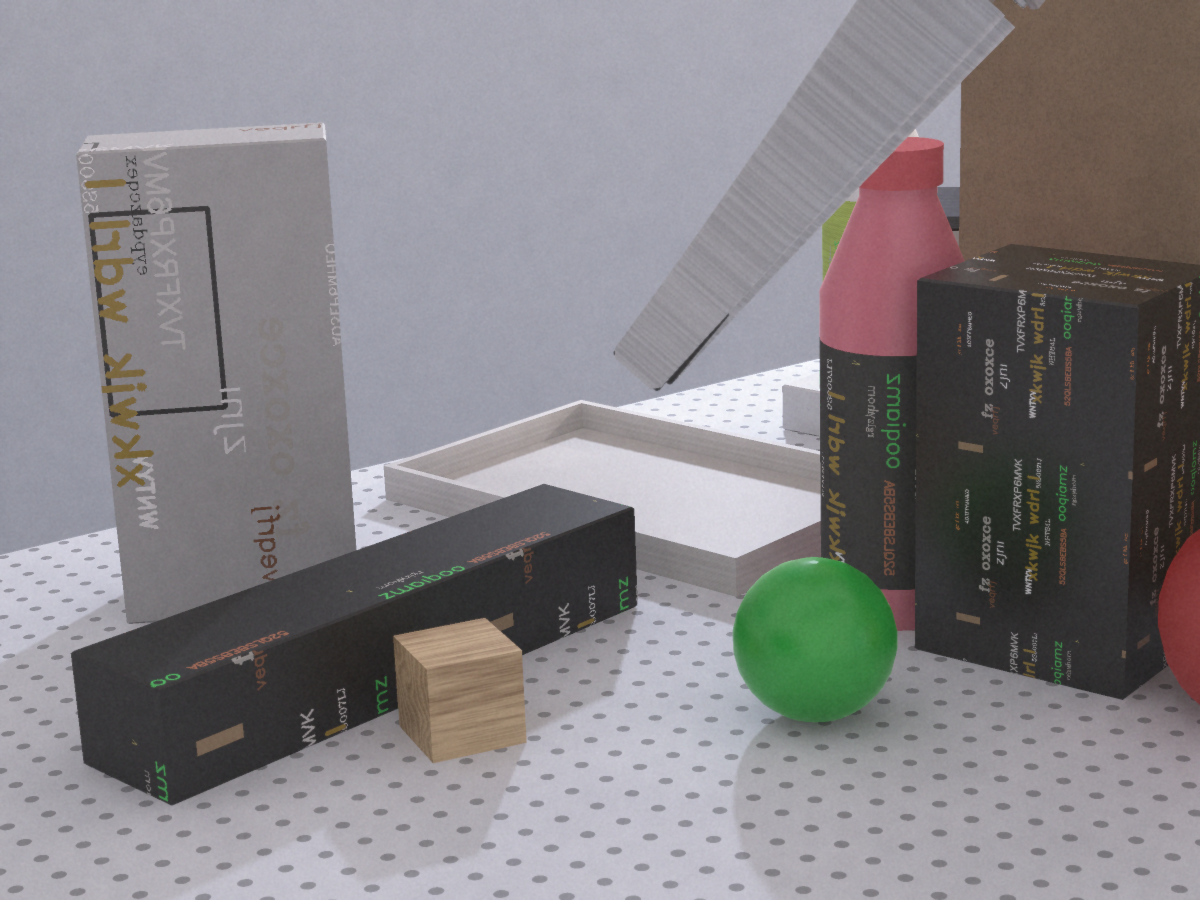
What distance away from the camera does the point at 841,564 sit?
0.667 meters

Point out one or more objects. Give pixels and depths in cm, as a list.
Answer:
- box [1054, 460]: 67.6 cm

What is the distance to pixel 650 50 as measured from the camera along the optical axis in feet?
10.123

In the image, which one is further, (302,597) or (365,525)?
(365,525)

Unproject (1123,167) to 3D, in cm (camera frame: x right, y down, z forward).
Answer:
(18.2, -9.8, 75.1)

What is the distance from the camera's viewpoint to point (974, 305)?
680 mm

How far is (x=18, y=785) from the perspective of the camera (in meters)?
0.653

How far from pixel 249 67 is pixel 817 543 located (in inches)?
94.21

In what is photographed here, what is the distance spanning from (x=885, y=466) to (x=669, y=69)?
7.971 ft

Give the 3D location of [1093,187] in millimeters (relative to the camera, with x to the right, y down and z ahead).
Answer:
(174, -93, 764)

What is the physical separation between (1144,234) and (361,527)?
0.326 metres

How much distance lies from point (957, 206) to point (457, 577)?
30.4cm

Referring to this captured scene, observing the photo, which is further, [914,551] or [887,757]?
[914,551]

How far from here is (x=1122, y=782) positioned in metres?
0.628

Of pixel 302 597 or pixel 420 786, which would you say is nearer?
pixel 420 786

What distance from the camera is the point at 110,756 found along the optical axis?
652 mm

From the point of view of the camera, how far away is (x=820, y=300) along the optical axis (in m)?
0.736

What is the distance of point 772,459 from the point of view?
0.909 meters
